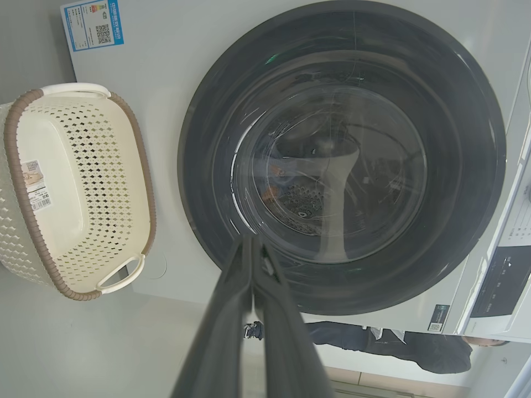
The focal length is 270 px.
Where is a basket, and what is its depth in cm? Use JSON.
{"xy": [53, 162], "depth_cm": 42.5}
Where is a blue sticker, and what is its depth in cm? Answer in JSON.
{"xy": [92, 17], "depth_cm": 37.6}
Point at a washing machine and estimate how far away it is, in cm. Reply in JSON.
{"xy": [350, 120], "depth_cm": 38.4}
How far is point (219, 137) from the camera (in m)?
0.39
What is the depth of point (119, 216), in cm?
49.0
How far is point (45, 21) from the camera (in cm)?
39.9
